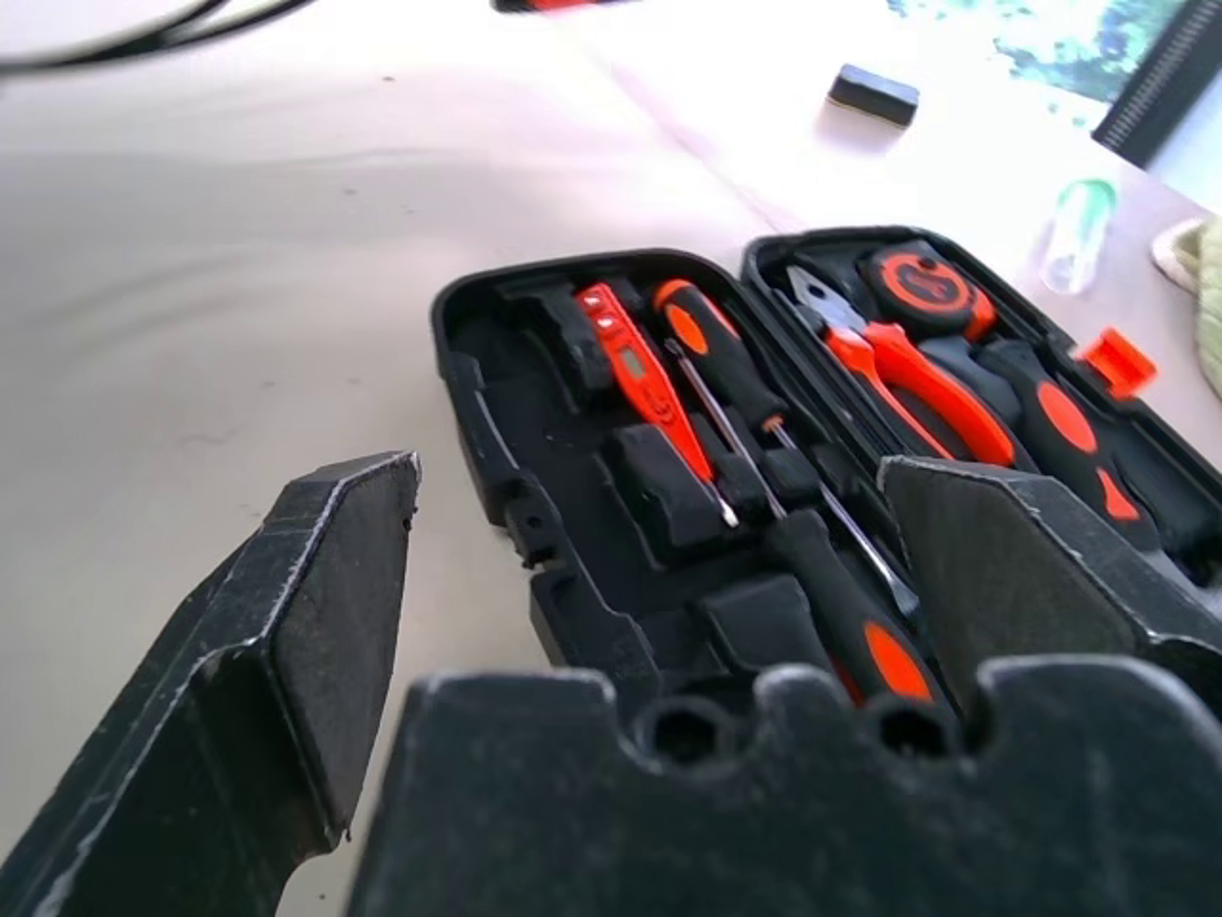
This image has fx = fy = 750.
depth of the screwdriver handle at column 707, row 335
0.310 metres.

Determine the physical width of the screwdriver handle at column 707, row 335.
0.021 metres.

